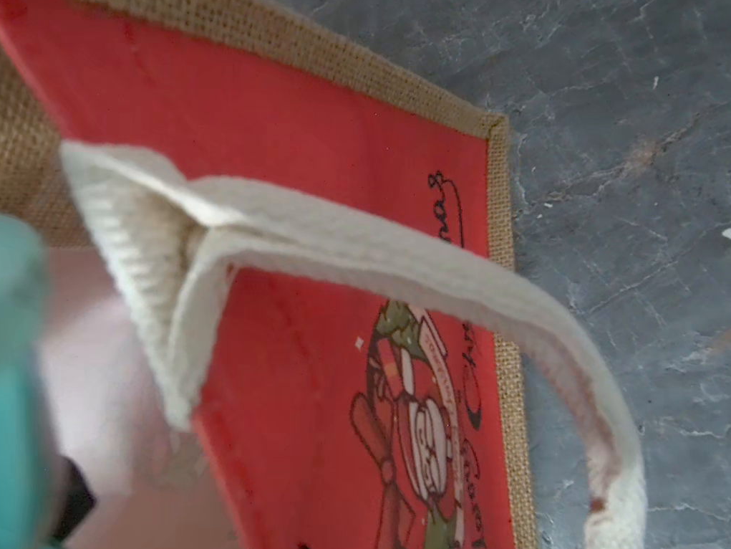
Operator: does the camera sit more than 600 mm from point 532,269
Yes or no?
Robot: no
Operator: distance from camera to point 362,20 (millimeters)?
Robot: 343 mm
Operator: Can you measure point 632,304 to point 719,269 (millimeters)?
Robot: 42 mm
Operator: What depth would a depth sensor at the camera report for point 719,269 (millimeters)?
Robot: 288 mm
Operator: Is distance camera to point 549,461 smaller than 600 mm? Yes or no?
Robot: yes
